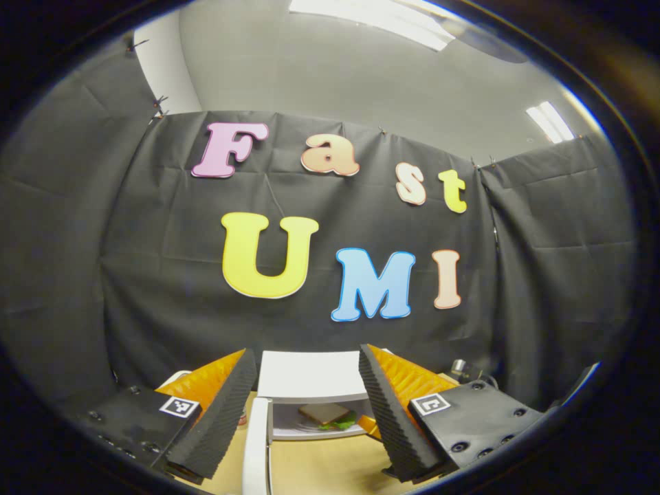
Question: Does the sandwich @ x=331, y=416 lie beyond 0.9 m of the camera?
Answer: No.

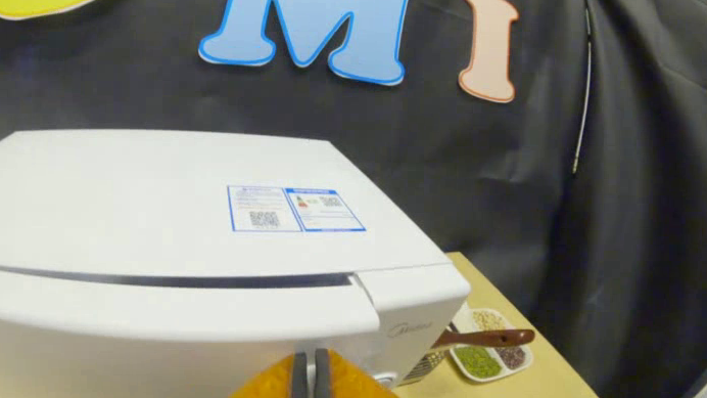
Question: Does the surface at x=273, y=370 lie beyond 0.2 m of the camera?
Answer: No.

